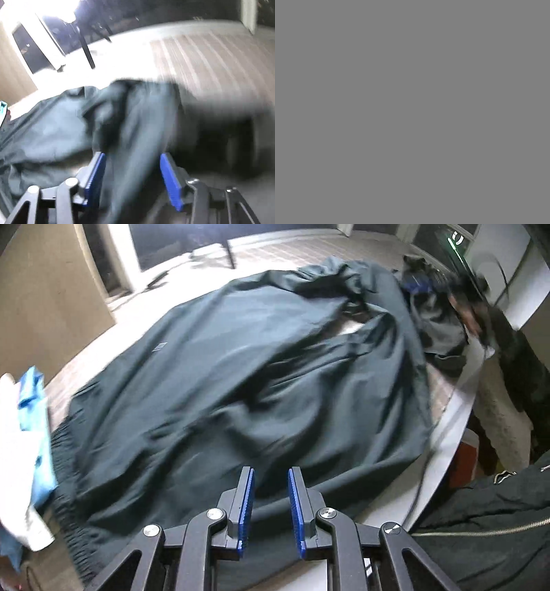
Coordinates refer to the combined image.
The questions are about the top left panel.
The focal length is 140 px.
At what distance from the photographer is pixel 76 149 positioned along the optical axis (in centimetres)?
25.1

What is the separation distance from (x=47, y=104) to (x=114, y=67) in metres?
0.249

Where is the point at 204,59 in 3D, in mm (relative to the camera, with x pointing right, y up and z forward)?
(175, 139, 311)

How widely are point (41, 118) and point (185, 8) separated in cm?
64.8

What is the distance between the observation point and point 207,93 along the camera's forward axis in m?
0.247

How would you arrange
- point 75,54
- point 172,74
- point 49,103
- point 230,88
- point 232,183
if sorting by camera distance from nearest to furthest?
point 232,183
point 230,88
point 172,74
point 49,103
point 75,54

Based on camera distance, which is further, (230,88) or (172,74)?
(172,74)

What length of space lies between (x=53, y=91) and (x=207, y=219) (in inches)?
20.16

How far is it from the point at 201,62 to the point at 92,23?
0.445 m

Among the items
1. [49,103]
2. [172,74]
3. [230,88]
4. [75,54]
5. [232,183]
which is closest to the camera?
[232,183]

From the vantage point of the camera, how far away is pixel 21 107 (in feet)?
1.526

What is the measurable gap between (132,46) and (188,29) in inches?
8.92

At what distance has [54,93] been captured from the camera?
40.3 centimetres

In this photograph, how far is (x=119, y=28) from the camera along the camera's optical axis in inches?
19.27

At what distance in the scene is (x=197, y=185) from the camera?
0.221ft

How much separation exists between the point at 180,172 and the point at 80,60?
546 millimetres

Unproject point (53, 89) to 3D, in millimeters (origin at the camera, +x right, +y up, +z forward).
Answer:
(-302, 83, 423)

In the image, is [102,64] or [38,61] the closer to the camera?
[102,64]

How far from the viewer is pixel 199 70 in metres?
0.290

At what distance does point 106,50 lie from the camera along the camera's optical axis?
479mm

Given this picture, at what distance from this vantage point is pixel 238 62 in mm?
276

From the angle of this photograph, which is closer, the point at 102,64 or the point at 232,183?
the point at 232,183

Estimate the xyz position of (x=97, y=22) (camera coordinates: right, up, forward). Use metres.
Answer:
(-0.158, 0.366, 0.459)
